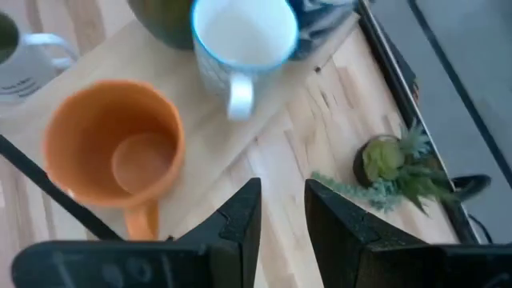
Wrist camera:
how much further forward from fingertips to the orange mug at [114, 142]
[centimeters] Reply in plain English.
13.7 centimeters or so.

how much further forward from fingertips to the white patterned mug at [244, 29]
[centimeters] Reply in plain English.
12.8 centimeters or so.

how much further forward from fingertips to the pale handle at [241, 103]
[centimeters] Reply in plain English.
11.3 centimeters or so.

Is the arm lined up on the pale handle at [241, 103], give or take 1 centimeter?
No

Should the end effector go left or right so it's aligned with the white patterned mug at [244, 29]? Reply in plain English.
Easy: left.

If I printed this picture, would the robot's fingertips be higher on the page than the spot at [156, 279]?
Yes.

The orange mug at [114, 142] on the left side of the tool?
Yes

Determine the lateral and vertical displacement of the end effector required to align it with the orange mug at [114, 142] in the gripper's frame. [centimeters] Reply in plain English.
Shift 14.8 centimeters left and 2.9 centimeters down.

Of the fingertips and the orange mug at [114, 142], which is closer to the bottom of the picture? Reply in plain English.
The fingertips are closer to the bottom edge than the orange mug at [114, 142].

